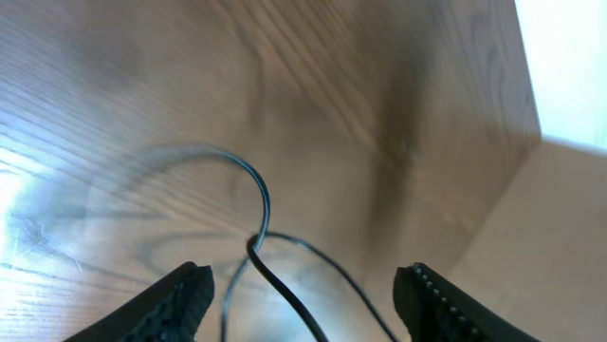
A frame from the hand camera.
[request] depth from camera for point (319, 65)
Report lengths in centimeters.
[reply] Roughly 33.6cm.
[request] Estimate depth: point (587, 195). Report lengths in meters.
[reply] Roughly 0.727m.
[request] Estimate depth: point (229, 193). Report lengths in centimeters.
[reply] Roughly 33.7cm.
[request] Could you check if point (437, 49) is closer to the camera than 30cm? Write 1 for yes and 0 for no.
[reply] 0
